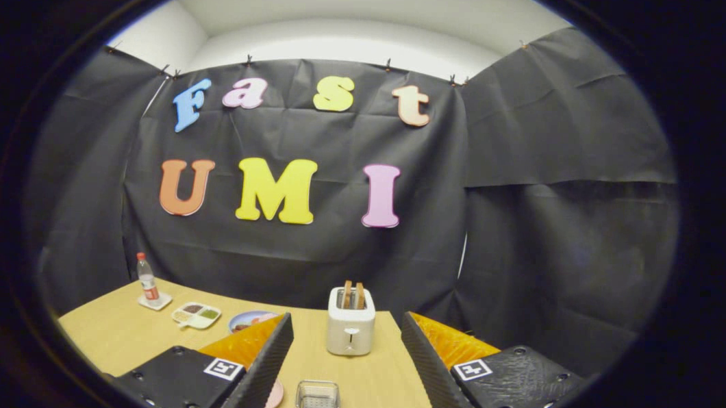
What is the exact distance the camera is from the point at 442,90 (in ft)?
3.54

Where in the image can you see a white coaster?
(155, 304)

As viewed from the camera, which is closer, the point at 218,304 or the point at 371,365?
the point at 371,365

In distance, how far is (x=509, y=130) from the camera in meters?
0.74

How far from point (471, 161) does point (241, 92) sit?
125.9 centimetres

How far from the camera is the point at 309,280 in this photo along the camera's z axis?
34.45 inches

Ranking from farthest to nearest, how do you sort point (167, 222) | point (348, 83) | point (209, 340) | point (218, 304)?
1. point (348, 83)
2. point (167, 222)
3. point (218, 304)
4. point (209, 340)

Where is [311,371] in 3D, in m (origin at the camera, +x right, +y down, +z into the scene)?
(-0.124, 0.469, 0.375)

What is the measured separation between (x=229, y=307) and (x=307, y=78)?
4.140 feet

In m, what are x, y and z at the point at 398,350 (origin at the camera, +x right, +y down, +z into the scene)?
(0.109, 0.486, 0.502)

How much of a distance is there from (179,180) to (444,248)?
1.35 metres

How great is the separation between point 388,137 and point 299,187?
0.50 m

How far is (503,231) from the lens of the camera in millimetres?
780

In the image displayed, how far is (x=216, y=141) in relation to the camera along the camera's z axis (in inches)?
33.18

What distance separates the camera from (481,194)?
0.95 m

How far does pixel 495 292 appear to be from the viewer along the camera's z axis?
72.8cm

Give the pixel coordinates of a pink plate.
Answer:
(274, 396)

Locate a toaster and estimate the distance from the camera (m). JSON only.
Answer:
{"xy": [349, 322], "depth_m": 0.454}

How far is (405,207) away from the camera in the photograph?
99.8cm

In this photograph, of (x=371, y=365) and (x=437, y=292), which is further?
(x=437, y=292)
